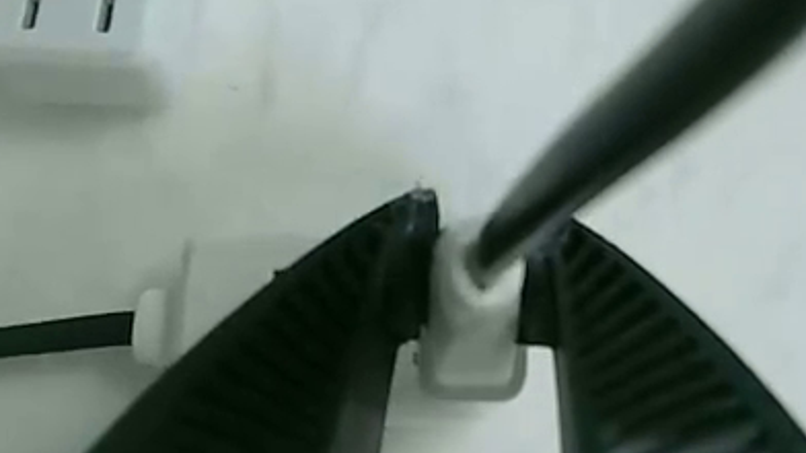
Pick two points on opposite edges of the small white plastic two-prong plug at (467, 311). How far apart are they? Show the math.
Real span ≈ 1.2 cm
Edges: (430, 311), (519, 311)
Span in pixels = 519 − 430 = 89 px
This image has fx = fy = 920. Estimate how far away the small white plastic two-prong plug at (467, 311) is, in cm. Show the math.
Depth = focal length × real span ÷ span in pixels = 920 × 1.2 ÷ 89 = 12.4 cm
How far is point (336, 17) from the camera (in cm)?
17.7
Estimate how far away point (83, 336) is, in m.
0.150
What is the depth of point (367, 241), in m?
0.118
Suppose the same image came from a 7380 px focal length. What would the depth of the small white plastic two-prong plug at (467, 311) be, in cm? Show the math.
Depth = focal length × real span ÷ span in pixels = 7380 × 1.2 ÷ 89 = 99.5 cm
